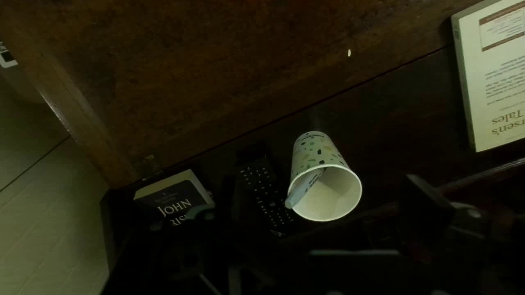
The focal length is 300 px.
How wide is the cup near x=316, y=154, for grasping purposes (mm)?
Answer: Close to 84mm.
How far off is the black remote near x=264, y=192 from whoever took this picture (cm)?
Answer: Approximately 47.1cm.
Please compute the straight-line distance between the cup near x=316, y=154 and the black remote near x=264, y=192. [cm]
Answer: 13.3cm
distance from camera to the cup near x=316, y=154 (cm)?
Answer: I'd say 37.2cm.
